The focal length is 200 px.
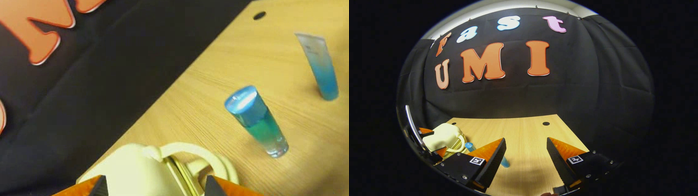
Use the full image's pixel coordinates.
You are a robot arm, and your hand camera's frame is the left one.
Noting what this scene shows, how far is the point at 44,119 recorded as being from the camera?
55.0 cm

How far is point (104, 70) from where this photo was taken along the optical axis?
0.582 meters

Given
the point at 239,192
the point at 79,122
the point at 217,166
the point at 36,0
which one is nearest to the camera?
the point at 239,192

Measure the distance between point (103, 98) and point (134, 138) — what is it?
0.186m

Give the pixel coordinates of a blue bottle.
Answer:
(257,121)

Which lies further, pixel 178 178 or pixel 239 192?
pixel 178 178

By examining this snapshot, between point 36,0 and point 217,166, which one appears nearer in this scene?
point 217,166

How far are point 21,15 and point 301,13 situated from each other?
889 mm

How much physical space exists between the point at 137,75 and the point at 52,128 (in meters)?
0.362

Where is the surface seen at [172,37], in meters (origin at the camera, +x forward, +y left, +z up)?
(0.628, 0.002, 0.229)

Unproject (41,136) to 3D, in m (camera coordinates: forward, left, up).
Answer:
(0.562, 0.458, -0.156)

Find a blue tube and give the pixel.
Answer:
(319,66)

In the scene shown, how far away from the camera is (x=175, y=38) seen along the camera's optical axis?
2.073 ft

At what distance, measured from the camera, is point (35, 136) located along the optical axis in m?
0.552

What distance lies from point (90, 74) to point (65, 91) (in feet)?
0.338

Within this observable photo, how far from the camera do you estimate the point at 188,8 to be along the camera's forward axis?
0.595m

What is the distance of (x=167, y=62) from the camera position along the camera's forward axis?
2.159 feet

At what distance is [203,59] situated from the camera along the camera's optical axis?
697 mm

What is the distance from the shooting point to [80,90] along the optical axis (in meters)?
0.572
